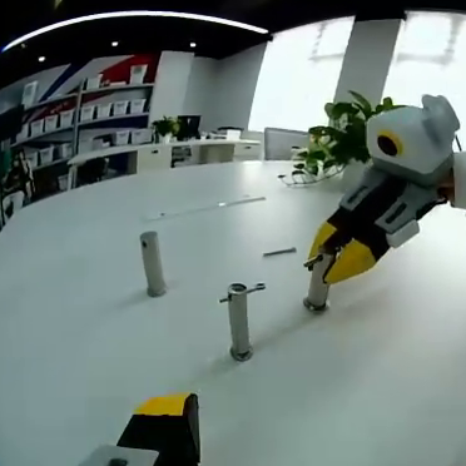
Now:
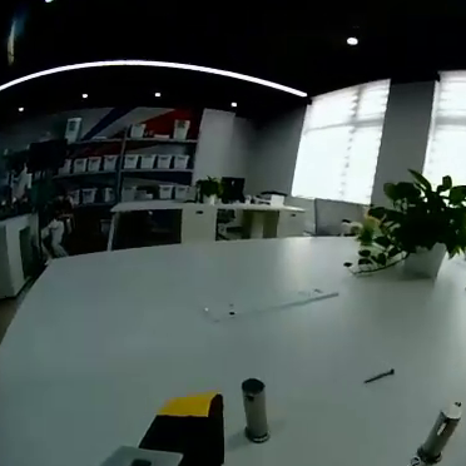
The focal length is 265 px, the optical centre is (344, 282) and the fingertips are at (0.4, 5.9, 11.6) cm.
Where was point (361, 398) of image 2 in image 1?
[257, 266]
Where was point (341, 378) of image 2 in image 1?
[242, 253]
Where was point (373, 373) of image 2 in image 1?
[273, 250]
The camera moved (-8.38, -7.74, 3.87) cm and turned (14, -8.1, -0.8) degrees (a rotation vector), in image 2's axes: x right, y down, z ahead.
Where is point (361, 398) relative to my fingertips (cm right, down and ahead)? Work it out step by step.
Match in image 1: (257, 266)
Lens distortion: too large to triangulate
Depth ~ 28.9 cm
Right of the camera ~ 2.0 cm
Down from the camera ~ 13.6 cm
From the fingertips = (right, down, depth) - fingertips = (2.0, 13.6, 28.9) - (0.4, 5.9, 11.6) = (1.6, 7.7, 17.3) cm
Between the fingers? no
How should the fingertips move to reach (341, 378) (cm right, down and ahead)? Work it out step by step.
Match in image 1: (242, 253)
Lens distortion: too large to triangulate
Depth ~ 32.0 cm
Right of the camera ~ -0.4 cm
Down from the camera ~ 12.2 cm
From the fingertips = (right, down, depth) - fingertips = (-0.4, 12.2, 32.0) - (0.4, 5.9, 11.6) = (-0.8, 6.3, 20.4) cm
Between the fingers? no
